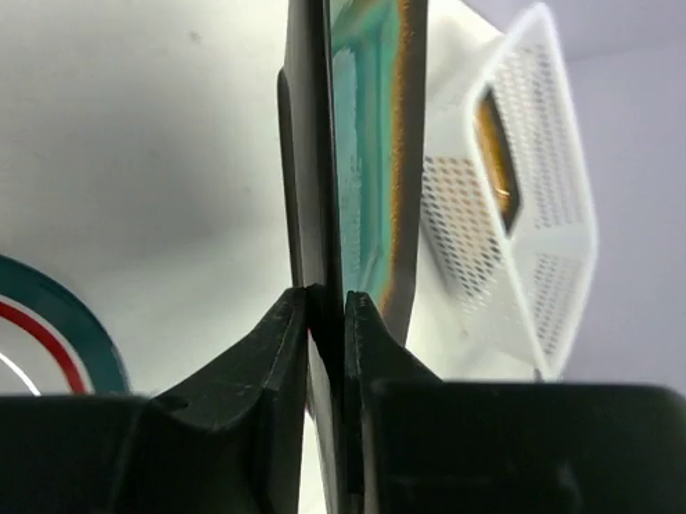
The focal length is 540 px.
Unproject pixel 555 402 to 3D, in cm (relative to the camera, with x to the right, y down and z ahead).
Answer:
(1.3, 0.9, 3.4)

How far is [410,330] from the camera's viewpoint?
0.54 meters

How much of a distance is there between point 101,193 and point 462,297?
15.29 inches

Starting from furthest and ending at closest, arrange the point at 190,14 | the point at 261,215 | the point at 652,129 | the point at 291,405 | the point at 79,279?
the point at 652,129, the point at 261,215, the point at 190,14, the point at 79,279, the point at 291,405

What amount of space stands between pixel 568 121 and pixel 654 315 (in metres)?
0.34

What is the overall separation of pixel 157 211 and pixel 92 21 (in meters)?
0.11

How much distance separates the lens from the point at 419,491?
0.03 m

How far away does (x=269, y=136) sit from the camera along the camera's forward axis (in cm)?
38.2

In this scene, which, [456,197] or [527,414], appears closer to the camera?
[527,414]

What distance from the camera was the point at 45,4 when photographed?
0.860 ft

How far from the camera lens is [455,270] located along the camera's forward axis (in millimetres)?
550

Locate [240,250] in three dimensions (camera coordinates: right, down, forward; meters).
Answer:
(-0.068, -0.005, 0.364)

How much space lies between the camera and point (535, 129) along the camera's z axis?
0.65 metres

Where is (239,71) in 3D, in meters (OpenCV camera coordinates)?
(-0.069, -0.124, 0.359)

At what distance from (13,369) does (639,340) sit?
0.79m

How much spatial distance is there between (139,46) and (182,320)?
16.1cm

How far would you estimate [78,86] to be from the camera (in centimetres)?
27.7

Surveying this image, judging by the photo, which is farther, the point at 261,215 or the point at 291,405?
the point at 261,215

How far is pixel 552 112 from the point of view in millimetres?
622

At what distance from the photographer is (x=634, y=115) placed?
29.84 inches

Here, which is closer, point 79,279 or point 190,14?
point 79,279

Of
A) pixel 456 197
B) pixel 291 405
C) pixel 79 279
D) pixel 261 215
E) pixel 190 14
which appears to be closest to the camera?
pixel 291 405

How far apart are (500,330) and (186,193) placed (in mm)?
364
